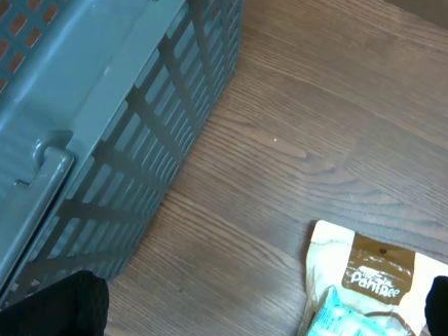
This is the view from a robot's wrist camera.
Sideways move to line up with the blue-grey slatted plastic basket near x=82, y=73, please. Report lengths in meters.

Left 0.233 m.

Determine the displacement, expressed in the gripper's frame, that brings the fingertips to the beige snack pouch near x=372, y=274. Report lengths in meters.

Right 0.117 m / down 0.181 m / forward 0.201 m.

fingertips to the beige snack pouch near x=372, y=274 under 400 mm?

Yes.

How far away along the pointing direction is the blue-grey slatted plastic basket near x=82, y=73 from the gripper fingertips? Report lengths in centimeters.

Roughly 36.9 cm.

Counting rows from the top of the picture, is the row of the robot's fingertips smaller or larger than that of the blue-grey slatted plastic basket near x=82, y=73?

Larger.

